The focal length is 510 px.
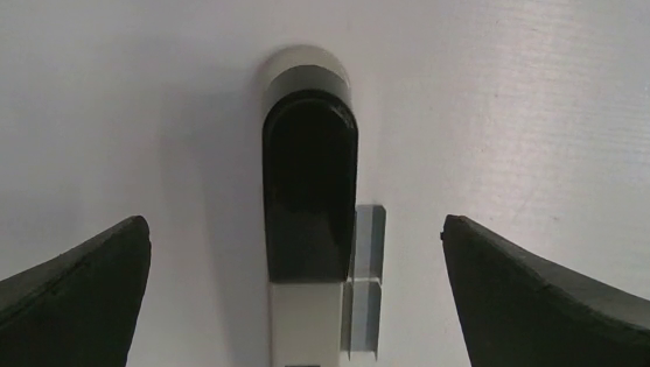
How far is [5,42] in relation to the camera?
18.6cm

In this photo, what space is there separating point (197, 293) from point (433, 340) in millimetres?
110

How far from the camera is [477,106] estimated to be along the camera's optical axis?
8.22 inches

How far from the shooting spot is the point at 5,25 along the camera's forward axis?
18.5 cm

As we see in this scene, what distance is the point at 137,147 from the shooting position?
0.201 m

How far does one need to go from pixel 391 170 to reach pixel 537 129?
0.208 ft

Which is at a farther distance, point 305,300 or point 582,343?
point 305,300

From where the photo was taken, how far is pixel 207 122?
20.1 centimetres

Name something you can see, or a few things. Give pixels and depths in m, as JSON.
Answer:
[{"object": "stapler", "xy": [308, 235], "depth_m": 0.155}]

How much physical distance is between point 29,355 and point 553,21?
207mm

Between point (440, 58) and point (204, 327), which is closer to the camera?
point (440, 58)

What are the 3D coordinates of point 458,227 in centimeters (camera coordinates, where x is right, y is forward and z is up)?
(3.6, 14.0, -1.2)

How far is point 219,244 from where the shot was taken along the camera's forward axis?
21.5 centimetres

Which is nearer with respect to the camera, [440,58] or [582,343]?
[582,343]

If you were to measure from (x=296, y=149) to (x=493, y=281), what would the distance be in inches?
2.43

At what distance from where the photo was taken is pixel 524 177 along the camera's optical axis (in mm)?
219

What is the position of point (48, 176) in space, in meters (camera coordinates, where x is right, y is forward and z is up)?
(-0.114, 0.201, 0.003)

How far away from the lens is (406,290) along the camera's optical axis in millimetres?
228
